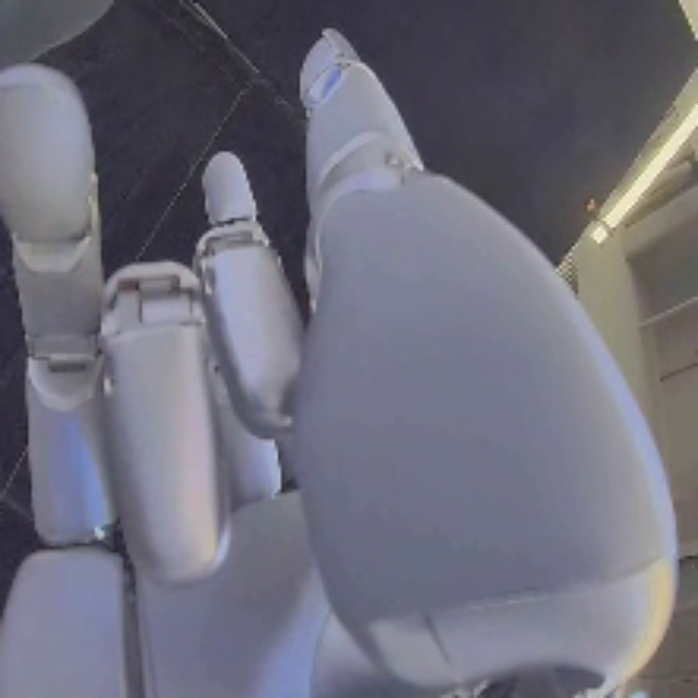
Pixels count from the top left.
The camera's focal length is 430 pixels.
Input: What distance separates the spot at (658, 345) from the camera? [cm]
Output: About 248.7 cm.
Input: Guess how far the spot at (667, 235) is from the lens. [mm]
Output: About 2299 mm.
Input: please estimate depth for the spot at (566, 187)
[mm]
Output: I'd estimate 1086 mm.
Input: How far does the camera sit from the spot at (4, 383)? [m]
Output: It's 0.560 m away.
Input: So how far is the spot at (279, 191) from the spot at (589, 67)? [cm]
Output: Roughly 86.0 cm in a straight line.
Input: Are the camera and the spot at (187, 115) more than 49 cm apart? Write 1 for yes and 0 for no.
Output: 1
